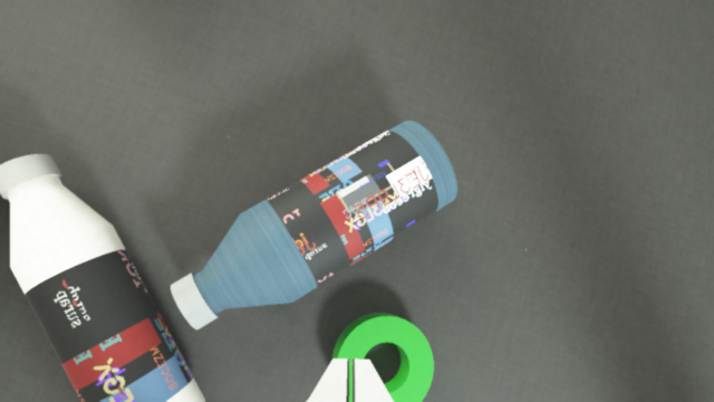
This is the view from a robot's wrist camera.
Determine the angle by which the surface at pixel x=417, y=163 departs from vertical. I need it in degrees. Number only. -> 86
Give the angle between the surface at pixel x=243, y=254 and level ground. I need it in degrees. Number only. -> 33
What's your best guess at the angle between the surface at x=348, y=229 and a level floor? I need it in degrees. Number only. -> 19
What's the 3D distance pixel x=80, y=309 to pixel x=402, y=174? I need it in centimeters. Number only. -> 18.4
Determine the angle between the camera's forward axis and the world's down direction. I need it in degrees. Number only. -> 13
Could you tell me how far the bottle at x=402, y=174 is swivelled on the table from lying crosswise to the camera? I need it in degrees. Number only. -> 31
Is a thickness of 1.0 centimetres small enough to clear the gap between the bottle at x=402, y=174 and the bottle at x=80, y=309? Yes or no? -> Yes
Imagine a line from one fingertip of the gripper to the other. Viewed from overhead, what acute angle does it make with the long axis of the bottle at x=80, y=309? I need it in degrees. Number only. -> 60
